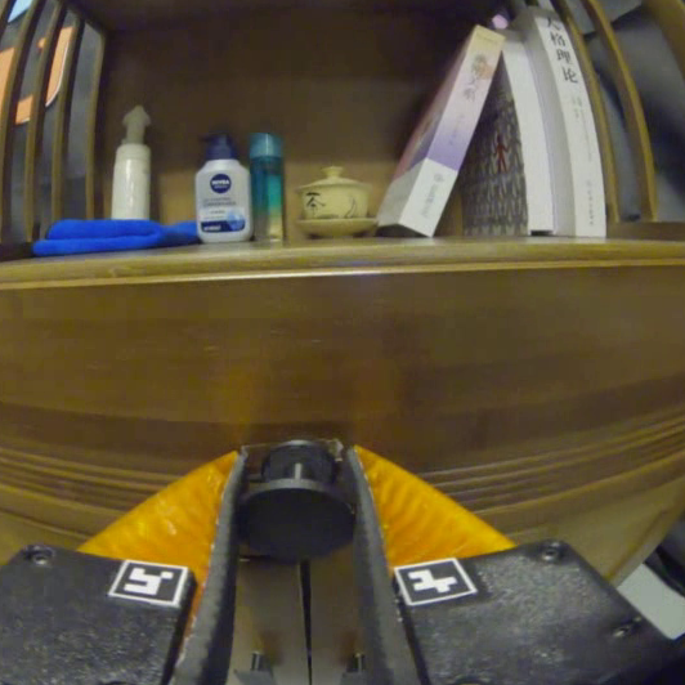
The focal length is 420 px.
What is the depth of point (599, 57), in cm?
61.4
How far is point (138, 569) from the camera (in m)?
0.06
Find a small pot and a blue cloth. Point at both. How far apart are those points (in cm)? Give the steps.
Small pot: at (334, 198), depth ≈ 40.0 cm
Blue cloth: at (76, 237), depth ≈ 34.3 cm
Gap across the image ≈ 24.7 cm
Depth gap = 40.0 - 34.3 = 5.7 cm
Straight-line distance = √(gap across the image² + depth gap²) = √(24.7² + 5.7²) = 25.3 cm
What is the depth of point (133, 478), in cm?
14.6
